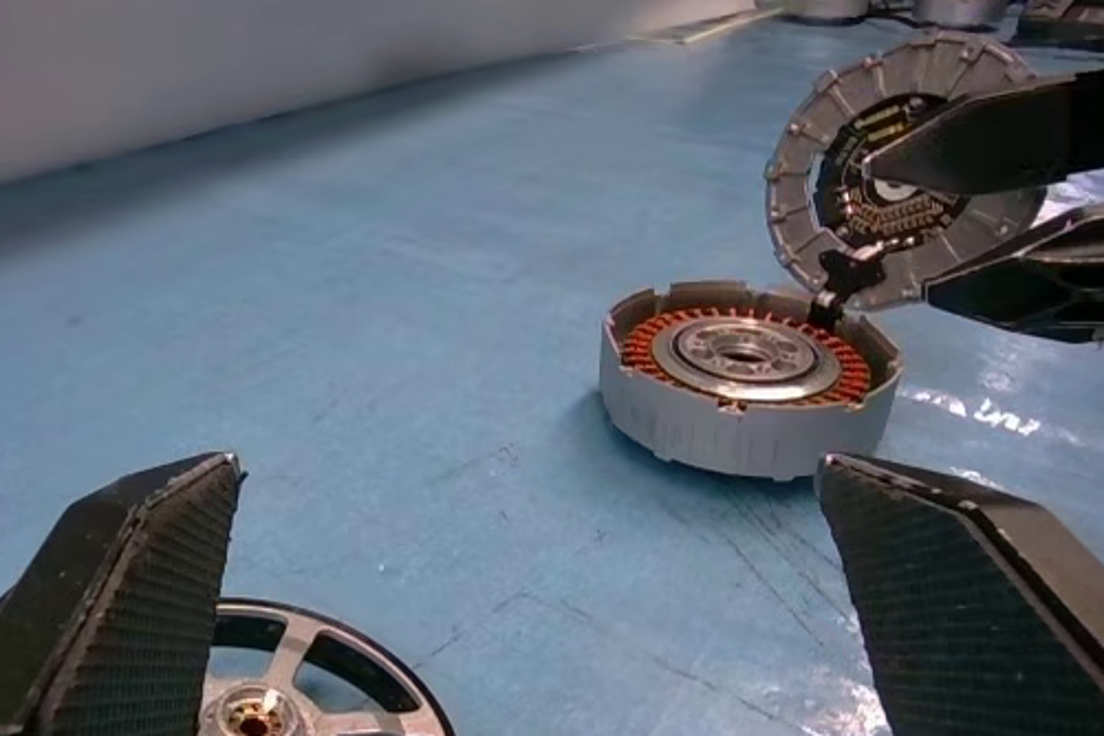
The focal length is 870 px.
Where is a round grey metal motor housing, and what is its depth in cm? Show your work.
Position in the image: (734, 404)
Opposite edges: (600, 357), (892, 402)
Size in pixels = √((892 − 600)² + (402 − 357)²) = 295 px
Real size ≈ 8.8 cm
Distance = focal length × real size / size in pixels = 870 × 8.8 / 295 = 26.0 cm
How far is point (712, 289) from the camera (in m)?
0.319
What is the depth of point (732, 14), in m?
1.158
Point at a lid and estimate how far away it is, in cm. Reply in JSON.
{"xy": [823, 206], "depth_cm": 30.3}
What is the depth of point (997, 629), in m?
0.072
